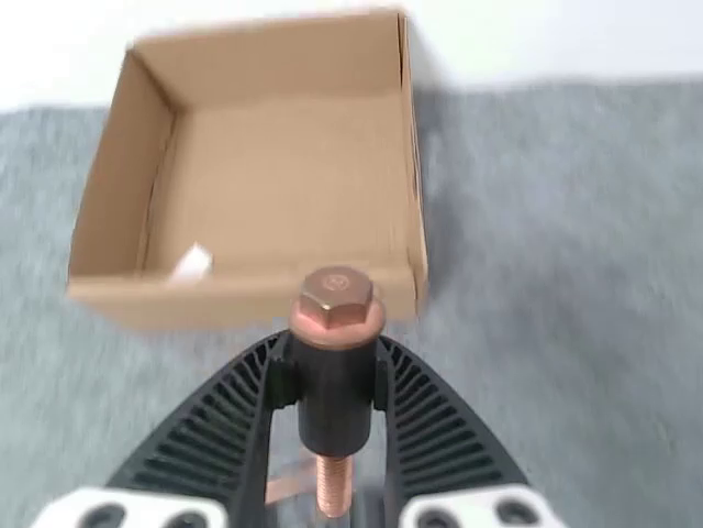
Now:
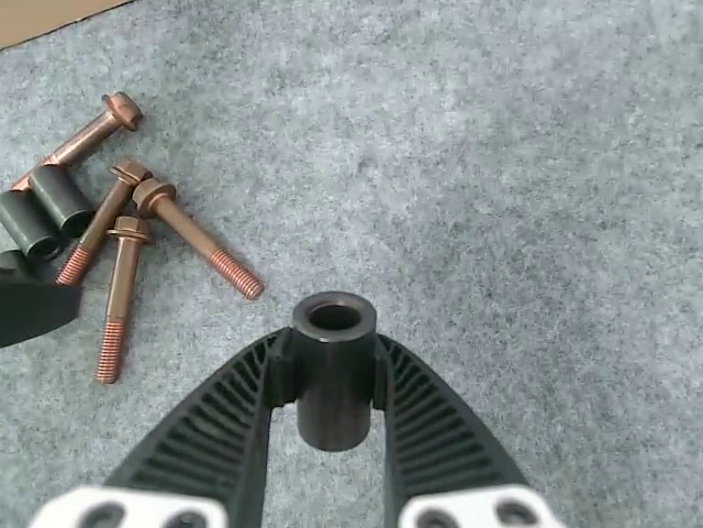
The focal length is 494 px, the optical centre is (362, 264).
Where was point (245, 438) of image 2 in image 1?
on the gripper
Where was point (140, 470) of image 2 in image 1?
on the gripper
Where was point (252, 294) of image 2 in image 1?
out of view
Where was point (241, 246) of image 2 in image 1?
out of view
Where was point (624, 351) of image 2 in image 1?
out of view
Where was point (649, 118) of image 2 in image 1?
out of view
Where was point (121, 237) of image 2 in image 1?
out of view
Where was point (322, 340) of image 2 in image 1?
moved
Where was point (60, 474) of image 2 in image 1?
out of view
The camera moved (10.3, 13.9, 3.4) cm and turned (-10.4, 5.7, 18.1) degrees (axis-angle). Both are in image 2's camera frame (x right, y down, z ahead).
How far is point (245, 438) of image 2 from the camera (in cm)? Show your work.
Match in image 1: it moves with the camera, so can't triangulate
Depth by eye ~ 9.1 cm
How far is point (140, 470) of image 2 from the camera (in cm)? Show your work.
Match in image 1: it moves with the camera, so can't triangulate
Depth by eye ~ 8.1 cm
